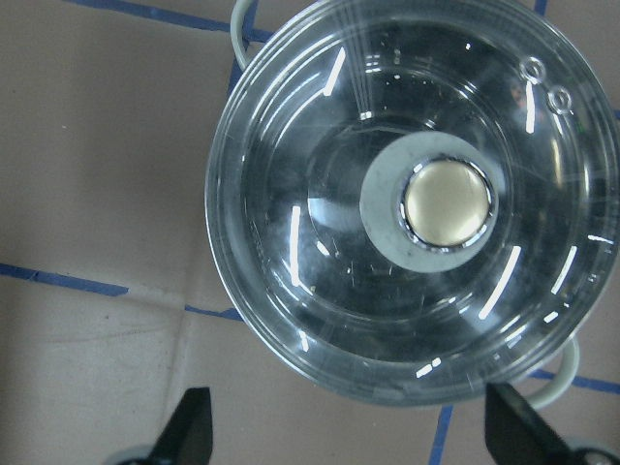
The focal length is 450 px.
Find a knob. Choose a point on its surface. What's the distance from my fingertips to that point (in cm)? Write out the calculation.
Where the fingertips would meet: pixel (345, 394), depth ≈ 16.0 cm
Knob: pixel (447, 201), depth ≈ 19.7 cm
Ahead = object depth - fingertip depth = 19.7 - 16.0 = 3.7 cm
Right of the fingertips ≈ 4.7 cm
Down from the fingertips ≈ -7.1 cm
Straight-line distance = √(ahead² + right² + down²) = √(3.7² + 4.7² + (-7.1)²) = 9.3 cm
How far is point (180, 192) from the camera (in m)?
0.39
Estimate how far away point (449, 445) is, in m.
0.41
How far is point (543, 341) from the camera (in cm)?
26.9
